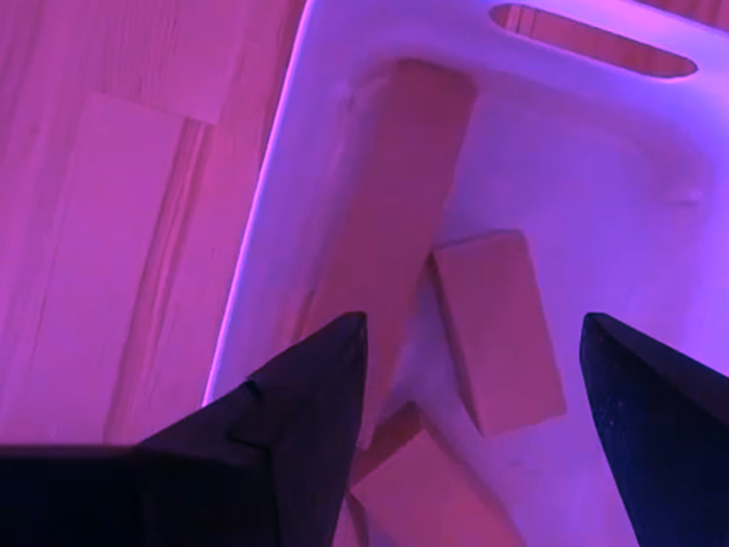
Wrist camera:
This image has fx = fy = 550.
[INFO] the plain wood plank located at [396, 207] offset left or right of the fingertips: left 2.2 centimetres
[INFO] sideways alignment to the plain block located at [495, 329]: right 1.0 centimetres
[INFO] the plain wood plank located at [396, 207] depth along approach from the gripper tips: 7.2 centimetres
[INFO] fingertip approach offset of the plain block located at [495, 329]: 6.2 centimetres
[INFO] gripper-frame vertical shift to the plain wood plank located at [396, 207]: up 0.7 centimetres
